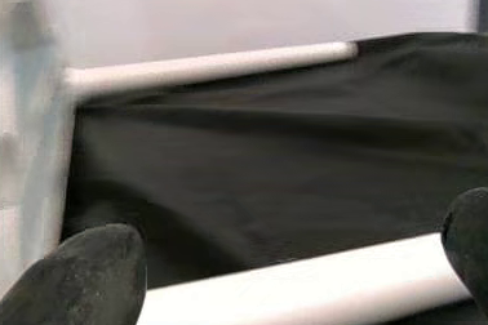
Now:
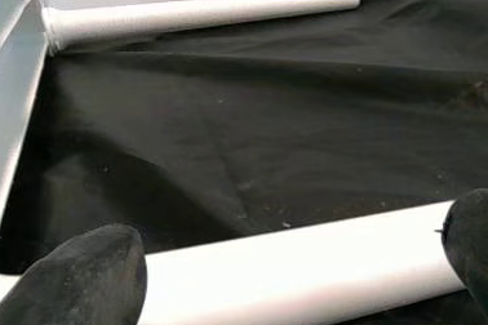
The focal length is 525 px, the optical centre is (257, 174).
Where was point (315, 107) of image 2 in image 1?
[313, 155]
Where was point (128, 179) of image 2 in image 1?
[152, 223]
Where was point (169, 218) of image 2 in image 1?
[191, 256]
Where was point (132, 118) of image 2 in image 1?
[150, 167]
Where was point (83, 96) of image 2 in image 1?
[104, 148]
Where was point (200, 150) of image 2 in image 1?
[213, 196]
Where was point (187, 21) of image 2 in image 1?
[195, 75]
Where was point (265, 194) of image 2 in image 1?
[271, 233]
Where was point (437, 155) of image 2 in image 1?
[418, 196]
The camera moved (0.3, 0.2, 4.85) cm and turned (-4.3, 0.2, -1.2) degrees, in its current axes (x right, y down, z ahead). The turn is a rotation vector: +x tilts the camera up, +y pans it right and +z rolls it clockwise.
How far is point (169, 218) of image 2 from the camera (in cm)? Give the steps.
Match in image 1: (191, 256)
Lens distortion: small
Without the rotation = (191, 256) rotated by (4.3, -0.2, 1.2) degrees = (188, 215)
Parallax in x = 188 - 169 = 19 px
Pixels from centre = 188 - 257 = -69 px
Depth = (focal length · move right - pixels from centre · move ahead) / parallax = (525 · 0.3 - (-69) · 4.85) / 19 = (157.5 - (-334.65)) / 19 = 492.15 / 19 = 25.9 cm
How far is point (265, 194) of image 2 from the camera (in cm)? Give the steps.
Match in image 1: (271, 233)
Lens distortion: small
Without the rotation = (271, 233) rotated by (4.3, -0.2, 1.2) degrees = (268, 194)
Parallax in x = 268 - 265 = 3 px, too small to triangulate
Depth by eye ≈ 27.6 cm
